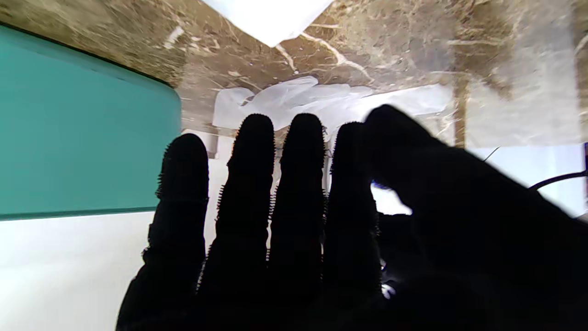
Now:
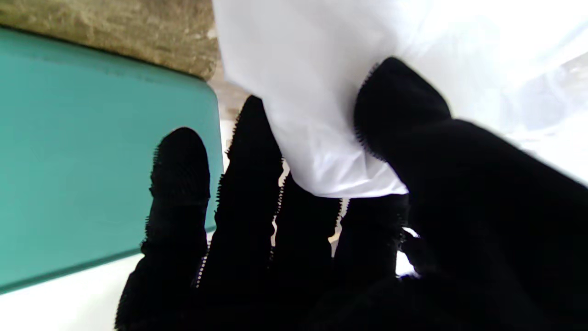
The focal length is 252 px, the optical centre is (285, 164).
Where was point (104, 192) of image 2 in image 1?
[67, 159]
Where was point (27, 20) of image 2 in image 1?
[28, 23]
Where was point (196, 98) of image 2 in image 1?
[160, 98]
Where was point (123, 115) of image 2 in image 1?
[93, 102]
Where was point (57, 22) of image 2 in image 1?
[50, 26]
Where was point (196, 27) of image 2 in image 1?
[155, 40]
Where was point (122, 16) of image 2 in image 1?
[99, 27]
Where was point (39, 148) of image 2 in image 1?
[20, 116]
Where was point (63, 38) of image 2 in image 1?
[54, 39]
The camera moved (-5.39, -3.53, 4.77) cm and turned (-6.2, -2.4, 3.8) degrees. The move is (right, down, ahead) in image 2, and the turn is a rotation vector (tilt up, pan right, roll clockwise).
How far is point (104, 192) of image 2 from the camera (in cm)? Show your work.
Same point in image 1: (67, 159)
Lens distortion: small
Without the rotation = (67, 159) rotated by (6.2, 2.4, -3.8) degrees = (83, 146)
Parallax in y = 146 − 192 = -46 px
Pixels from centre = 146 − 164 = -18 px
Depth = (focal length × move down − pixels from centre × move ahead) ÷ parallax = (252 × (-3.53) − (-18) × 4.77) ÷ (-46) = (-889.56 − (-85.86)) ÷ (-46) = -803.7 ÷ (-46) = 17.5 cm
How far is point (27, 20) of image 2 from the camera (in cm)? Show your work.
Same point in image 1: (28, 23)
Lens distortion: too large to triangulate
Depth ≈ 14.1 cm
